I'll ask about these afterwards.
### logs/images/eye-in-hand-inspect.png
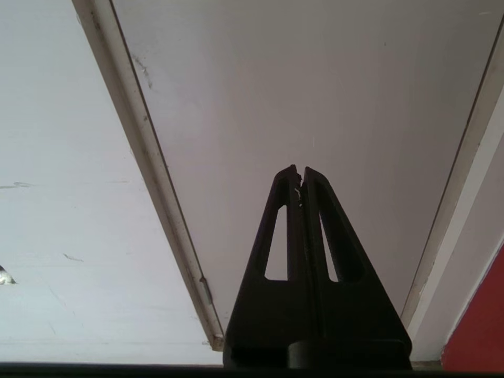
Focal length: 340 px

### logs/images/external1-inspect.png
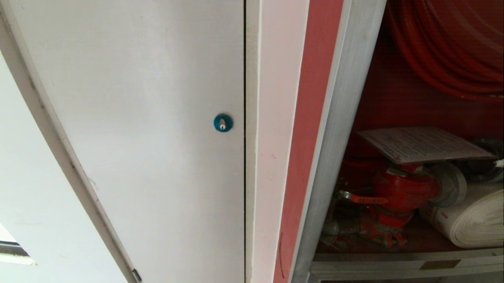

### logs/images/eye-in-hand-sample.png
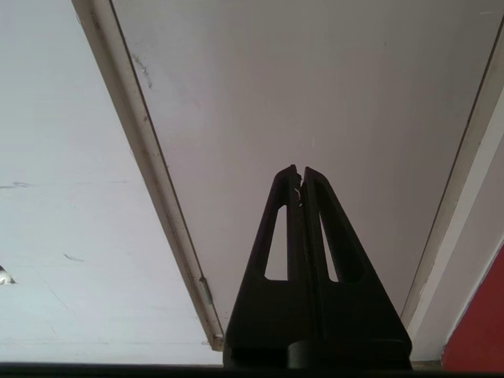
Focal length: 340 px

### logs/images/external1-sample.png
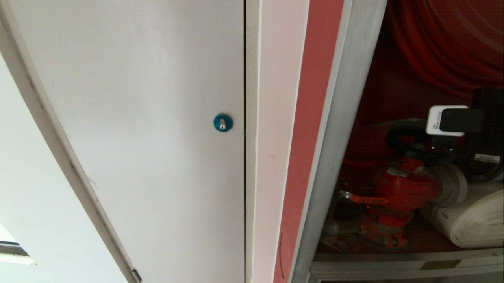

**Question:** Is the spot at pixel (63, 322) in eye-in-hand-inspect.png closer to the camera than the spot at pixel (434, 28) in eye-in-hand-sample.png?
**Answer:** no

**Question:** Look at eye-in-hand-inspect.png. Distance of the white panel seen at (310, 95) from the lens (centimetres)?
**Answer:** 50.6

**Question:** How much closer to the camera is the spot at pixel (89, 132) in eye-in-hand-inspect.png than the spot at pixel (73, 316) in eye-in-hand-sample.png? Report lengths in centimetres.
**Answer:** 38.9

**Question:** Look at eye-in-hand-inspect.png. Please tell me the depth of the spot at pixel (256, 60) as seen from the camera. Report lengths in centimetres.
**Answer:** 48.0

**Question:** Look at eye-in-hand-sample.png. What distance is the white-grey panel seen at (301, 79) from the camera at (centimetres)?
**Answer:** 49.1

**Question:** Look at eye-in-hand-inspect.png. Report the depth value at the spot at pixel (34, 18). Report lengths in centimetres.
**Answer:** 44.0

